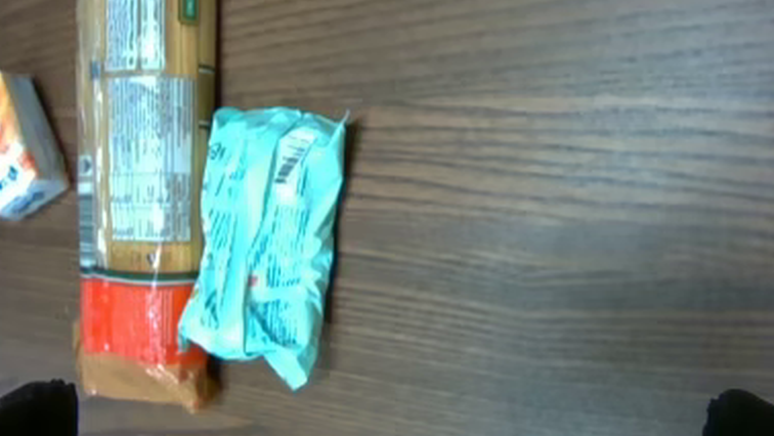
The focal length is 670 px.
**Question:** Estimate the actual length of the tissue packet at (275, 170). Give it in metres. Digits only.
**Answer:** 0.119

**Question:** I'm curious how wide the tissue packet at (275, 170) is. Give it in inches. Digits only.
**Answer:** 2.4

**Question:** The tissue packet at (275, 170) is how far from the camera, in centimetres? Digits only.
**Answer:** 30.9

